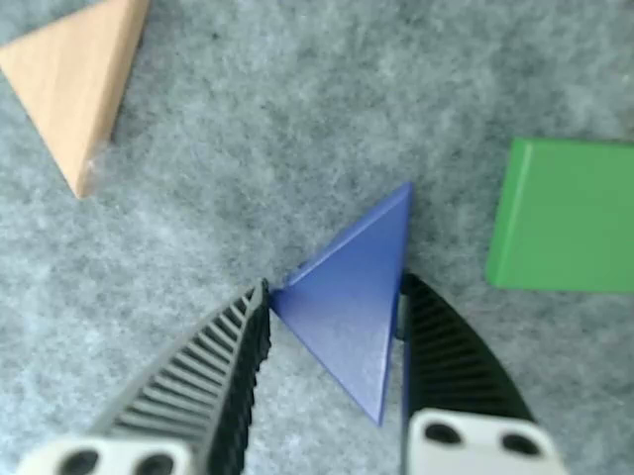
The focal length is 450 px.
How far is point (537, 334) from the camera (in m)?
0.125
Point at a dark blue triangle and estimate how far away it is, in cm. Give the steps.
Pixel: (338, 302)
Edge pixels: (284, 288), (395, 303)
Size in pixels = sqrt((395 - 284)^2 + (303 - 288)^2) = 112 px
Real size: about 2.8 cm
Distance = focal length * real size / size in pixels = 450 * 2.8 / 112 = 11.2 cm
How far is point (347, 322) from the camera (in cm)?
11.4
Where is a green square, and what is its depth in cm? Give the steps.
Pixel: (565, 223)
Edge pixels: (559, 288), (565, 140)
Size in pixels = sqrt((565 - 559)^2 + (288 - 140)^2) = 148 px
Real size: about 3.6 cm
Distance = focal length * real size / size in pixels = 450 * 3.6 / 148 = 10.9 cm
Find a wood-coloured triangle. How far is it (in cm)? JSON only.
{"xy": [66, 69], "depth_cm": 9.5}
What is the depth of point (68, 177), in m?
0.104
